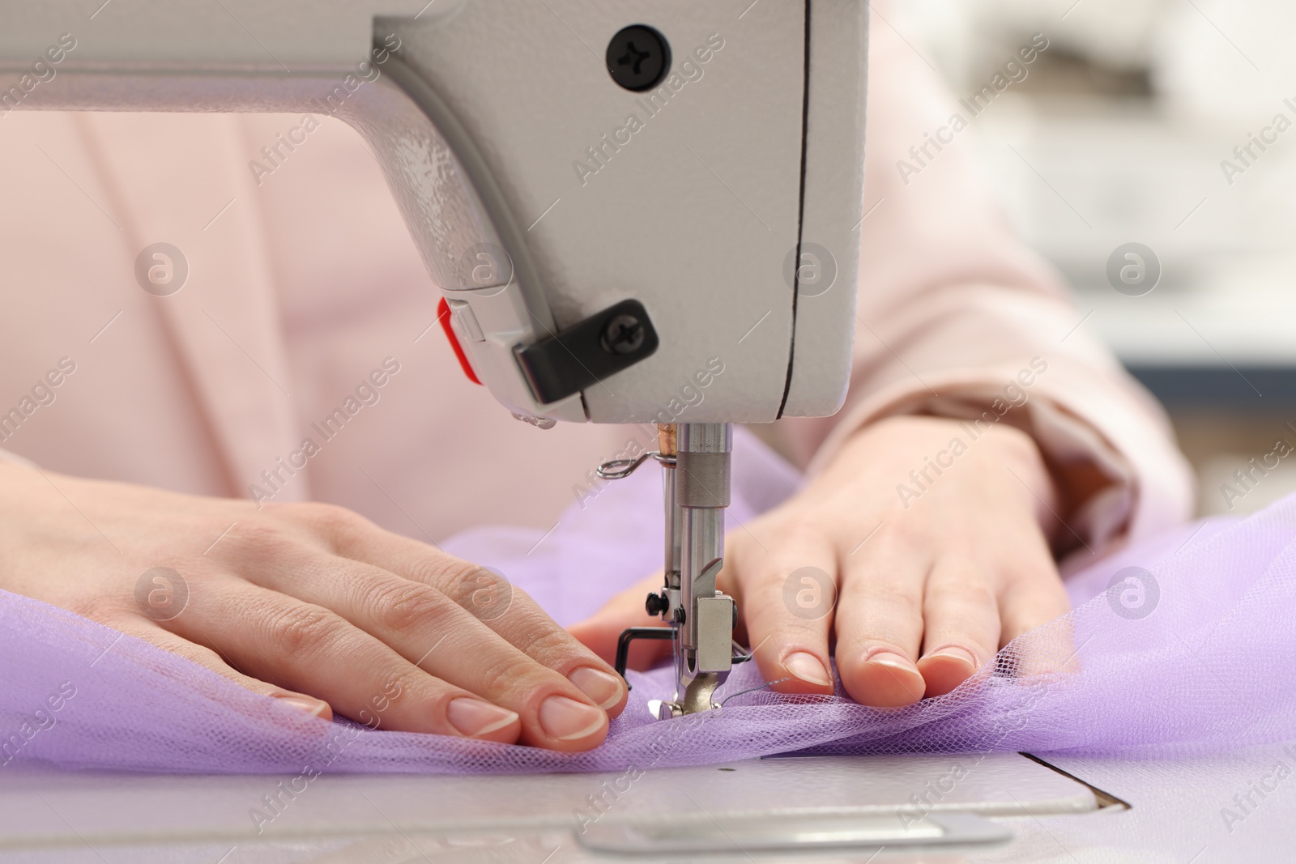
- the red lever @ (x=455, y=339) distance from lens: 42.2 centimetres
